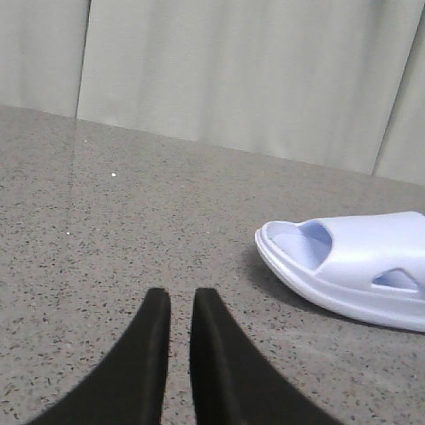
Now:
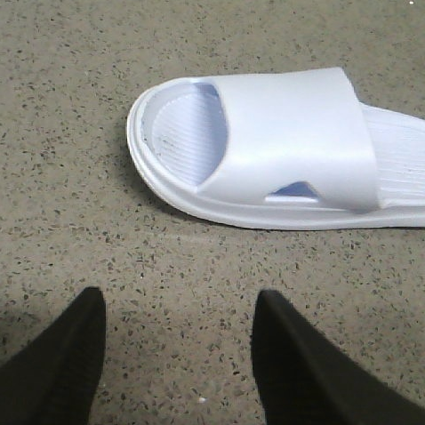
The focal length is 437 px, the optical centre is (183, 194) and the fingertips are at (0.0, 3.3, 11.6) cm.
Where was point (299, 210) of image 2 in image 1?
[403, 301]
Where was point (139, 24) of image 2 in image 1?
[250, 210]
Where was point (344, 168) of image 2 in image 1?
out of view
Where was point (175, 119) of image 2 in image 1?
[288, 242]
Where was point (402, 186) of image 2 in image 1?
out of view
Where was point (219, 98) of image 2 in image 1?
[321, 225]
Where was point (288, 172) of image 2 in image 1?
[386, 260]
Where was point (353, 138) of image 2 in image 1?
out of view
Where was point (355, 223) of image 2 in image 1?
out of view
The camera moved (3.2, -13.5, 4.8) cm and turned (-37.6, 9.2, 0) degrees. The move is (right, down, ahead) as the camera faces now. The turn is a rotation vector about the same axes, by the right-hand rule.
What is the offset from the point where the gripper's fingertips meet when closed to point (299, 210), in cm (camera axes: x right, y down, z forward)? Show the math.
In image 1: (403, 301)
Lens distortion: small
With the camera's turn undone = (403, 301) rotated by (37.6, -9.2, 0) degrees = (329, 3)
Shift in y = 3 - 210 = -207 px
Pixels from centre = 3 - 194 = -191 px
Depth = (focal length · move down - pixels from centre · move ahead) / shift = (437 · (-13.5) - (-191) · 4.8) / (-207) = (-5899.5 - (-916.8)) / (-207) = -4982.7 / (-207) = 24.1 cm
Right of the camera = (x - centre x) · depth / focal length = (299 - 183) · 24.1 / 437 = 6.4 cm
Down from the camera = (y - centre y) · depth / focal length = (210 - 194) · 24.1 / 437 = 0.9 cm
From the fingertips = (right, down, depth) - fingertips = (6.4, 0.9, 24.1) - (0.0, 3.3, 11.6) = (6.4, -2.4, 12.5) cm
Between the fingers? no
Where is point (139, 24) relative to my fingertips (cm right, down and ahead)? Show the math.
In image 1: (250, 210)
Lens distortion: small
With the camera's turn undone = (250, 210) rotated by (37.6, -9.2, 0) degrees = (183, -116)
Shift in y = -116 - 24 = -140 px
Pixels from centre = -116 - 194 = -310 px
Depth = (focal length · move down - pixels from centre · move ahead) / shift = (437 · (-13.5) - (-310) · 4.8) / (-140) = (-5899.5 - (-1488)) / (-140) = -4411.5 / (-140) = 31.5 cm
Right of the camera = (x - centre x) · depth / focal length = (139 - 183) · 31.5 / 437 = -3.2 cm
Down from the camera = (y - centre y) · depth / focal length = (24 - 194) · 31.5 / 437 = -12.3 cm
From the fingertips = (right, down, depth) - fingertips = (-3.2, -12.3, 31.5) - (0.0, 3.3, 11.6) = (-3.2, -15.6, 19.9) cm
Between the fingers? no
